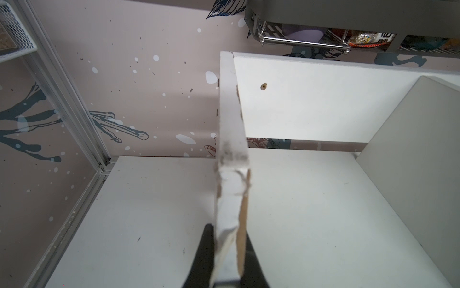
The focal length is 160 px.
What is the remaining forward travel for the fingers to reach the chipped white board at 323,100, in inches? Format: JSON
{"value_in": 3.7}

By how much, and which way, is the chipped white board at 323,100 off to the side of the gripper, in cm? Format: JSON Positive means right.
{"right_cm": 9.3}

